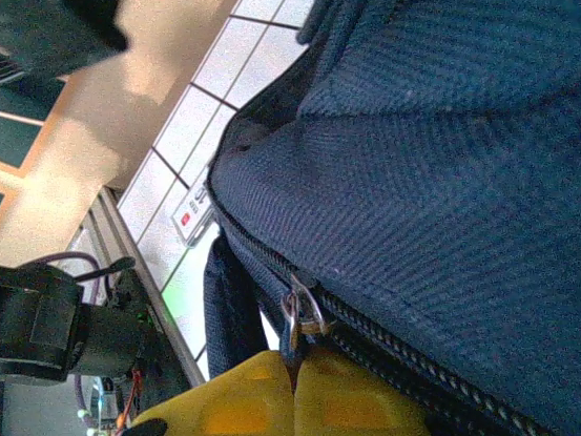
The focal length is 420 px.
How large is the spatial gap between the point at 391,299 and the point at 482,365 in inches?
0.69

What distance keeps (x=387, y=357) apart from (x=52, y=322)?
1.018 ft

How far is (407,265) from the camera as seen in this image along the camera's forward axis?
73mm

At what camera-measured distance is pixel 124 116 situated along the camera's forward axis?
0.605m

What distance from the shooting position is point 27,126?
1.790ft

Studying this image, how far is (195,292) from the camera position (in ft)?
1.243

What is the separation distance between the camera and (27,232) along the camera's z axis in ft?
1.990

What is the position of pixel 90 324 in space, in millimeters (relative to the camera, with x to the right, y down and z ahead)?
(-170, 91, 348)

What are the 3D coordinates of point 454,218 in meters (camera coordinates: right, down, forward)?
(0.026, 0.000, 0.067)

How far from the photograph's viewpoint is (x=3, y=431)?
0.579 metres

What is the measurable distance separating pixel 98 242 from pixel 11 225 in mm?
140

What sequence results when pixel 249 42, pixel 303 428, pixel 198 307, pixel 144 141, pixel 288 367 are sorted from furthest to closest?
pixel 144 141, pixel 249 42, pixel 198 307, pixel 288 367, pixel 303 428

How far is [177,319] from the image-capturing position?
0.385 meters

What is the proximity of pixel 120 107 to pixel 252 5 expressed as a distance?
243 mm

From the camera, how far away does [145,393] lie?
0.370 metres

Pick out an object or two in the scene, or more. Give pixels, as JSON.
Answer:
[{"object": "bag", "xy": [451, 145]}]

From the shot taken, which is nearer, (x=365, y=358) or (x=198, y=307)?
(x=365, y=358)
